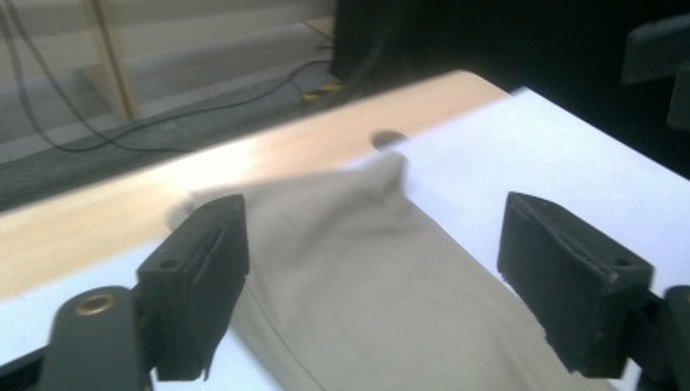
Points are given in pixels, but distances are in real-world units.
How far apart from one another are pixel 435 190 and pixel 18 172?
52.87 inches

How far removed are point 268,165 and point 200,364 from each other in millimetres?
324

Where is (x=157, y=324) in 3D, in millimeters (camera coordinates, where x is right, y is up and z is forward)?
(-32, -22, 63)

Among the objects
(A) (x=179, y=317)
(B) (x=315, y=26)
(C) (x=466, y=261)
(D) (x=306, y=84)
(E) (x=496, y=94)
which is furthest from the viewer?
(B) (x=315, y=26)

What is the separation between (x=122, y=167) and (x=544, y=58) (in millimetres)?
1293

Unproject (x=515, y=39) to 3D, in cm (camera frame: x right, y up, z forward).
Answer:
(46.2, 42.5, 102.6)

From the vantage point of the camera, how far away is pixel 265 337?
242mm

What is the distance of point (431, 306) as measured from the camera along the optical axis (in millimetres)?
276

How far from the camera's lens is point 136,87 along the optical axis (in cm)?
152.0

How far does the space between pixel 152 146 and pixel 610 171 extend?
4.329 ft

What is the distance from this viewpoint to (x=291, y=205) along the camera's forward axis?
1.056 feet

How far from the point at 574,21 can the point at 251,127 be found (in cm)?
108.4

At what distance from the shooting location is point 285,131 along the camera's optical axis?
42.7 cm

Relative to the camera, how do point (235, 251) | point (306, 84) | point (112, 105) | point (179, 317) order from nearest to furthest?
point (179, 317) → point (235, 251) → point (112, 105) → point (306, 84)

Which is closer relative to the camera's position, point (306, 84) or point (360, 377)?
point (360, 377)

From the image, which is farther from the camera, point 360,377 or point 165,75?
point 165,75

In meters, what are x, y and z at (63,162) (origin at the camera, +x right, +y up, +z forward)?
(-0.910, 0.107, 1.191)

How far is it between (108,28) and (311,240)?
48.51 inches

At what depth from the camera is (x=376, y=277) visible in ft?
0.939

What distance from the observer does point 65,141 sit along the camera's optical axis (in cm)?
125.3

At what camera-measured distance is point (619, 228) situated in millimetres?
367

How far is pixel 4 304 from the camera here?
230mm

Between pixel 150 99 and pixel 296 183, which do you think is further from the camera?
pixel 150 99
